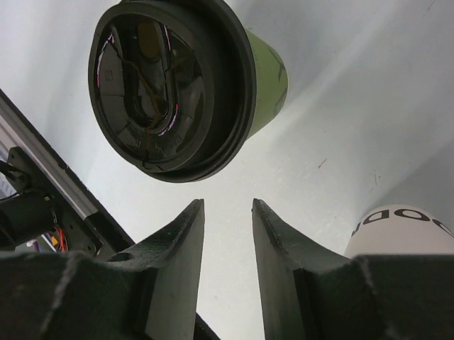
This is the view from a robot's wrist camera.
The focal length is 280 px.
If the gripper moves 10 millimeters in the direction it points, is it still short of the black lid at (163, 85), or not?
Yep
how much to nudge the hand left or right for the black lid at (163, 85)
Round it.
0.03 meters left to line up with the black lid at (163, 85).
